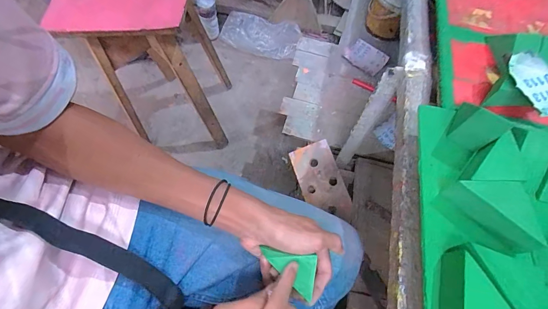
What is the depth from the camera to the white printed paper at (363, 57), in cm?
81.2
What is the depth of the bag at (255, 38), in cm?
117.6
